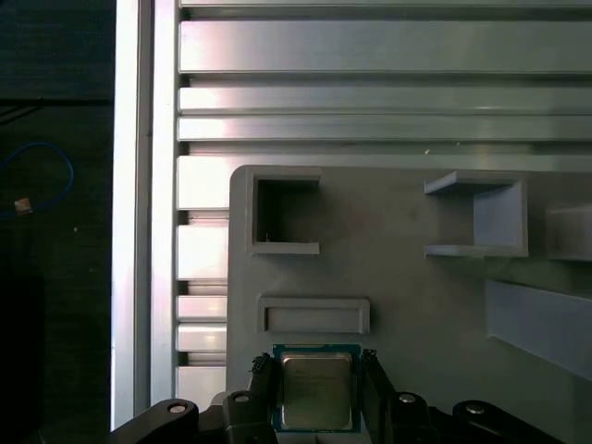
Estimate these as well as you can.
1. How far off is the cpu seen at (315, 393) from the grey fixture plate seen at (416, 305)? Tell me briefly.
~8.3 cm
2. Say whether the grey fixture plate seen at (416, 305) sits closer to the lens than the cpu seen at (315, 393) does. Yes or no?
no
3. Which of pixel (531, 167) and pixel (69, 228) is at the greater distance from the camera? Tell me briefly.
I'd go with pixel (69, 228).
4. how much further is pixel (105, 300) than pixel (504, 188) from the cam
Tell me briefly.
by 86.4 cm
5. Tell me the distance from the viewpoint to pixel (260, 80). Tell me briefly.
It's roughly 21.3 cm from the lens.
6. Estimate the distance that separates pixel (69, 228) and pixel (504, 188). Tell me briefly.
About 115.4 cm, straight-line.
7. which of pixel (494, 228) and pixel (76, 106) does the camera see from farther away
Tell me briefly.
Pixel (76, 106), I'd say.
